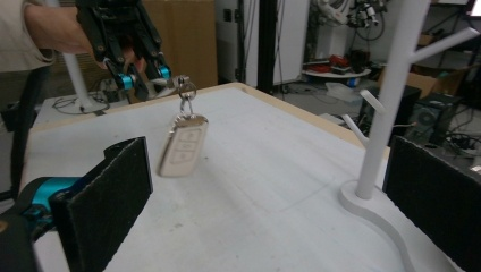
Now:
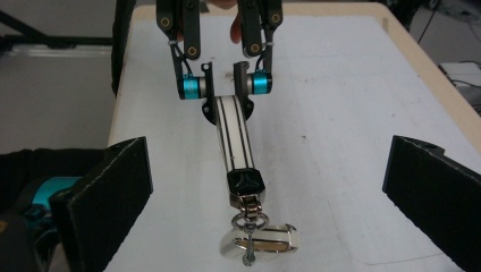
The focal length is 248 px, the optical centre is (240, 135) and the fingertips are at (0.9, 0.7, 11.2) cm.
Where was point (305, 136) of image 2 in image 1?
[207, 157]
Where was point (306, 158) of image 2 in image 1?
[213, 168]
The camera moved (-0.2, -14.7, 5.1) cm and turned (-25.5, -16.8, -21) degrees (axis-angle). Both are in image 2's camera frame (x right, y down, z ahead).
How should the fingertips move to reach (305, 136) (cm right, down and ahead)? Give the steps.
In image 1: (207, 157)
Lens distortion: small
Corrected for the turn = (207, 157) rotated by (25.5, 16.8, 21) degrees = (296, 44)
Parallax in y = 44 − 136 = -92 px
Pixels from centre = 44 − 135 = -91 px
Depth = (focal length × move down − pixels from centre × move ahead) ÷ parallax = (248 × (-14.7) − (-91) × 5.1) ÷ (-92) = (-3645.6 − (-464.1)) ÷ (-92) = -3181.5 ÷ (-92) = 34.6 cm
Right of the camera = (x − centre x) × depth ÷ focal length = (305 − 240) × 34.6 ÷ 248 = 9.1 cm
Down from the camera = (y − centre y) × depth ÷ focal length = (136 − 135) × 34.6 ÷ 248 = 0.1 cm
From the fingertips = (right, down, depth) − fingertips = (9.1, 0.1, 34.6) − (0.9, 0.7, 11.2) = (8.2, -0.6, 23.4) cm
Is that point where the fingertips would close? no
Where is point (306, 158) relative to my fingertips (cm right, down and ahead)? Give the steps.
In image 1: (213, 168)
Lens distortion: small
Corrected for the turn = (213, 168) rotated by (25.5, 16.8, 21) degrees = (297, 58)
Parallax in y = 58 − 158 = -100 px
Pixels from centre = 58 − 135 = -77 px
Depth = (focal length × move down − pixels from centre × move ahead) ÷ parallax = (248 × (-14.7) − (-77) × 5.1) ÷ (-100) = (-3645.6 − (-392.7)) ÷ (-100) = -3252.9 ÷ (-100) = 32.5 cm
Right of the camera = (x − centre x) × depth ÷ focal length = (306 − 240) × 32.5 ÷ 248 = 8.6 cm
Down from the camera = (y − centre y) × depth ÷ focal length = (158 − 135) × 32.5 ÷ 248 = 3.0 cm
From the fingertips = (right, down, depth) − fingertips = (8.6, 3.0, 32.5) − (0.9, 0.7, 11.2) = (7.7, 2.3, 21.3) cm
Is that point where the fingertips would close? no
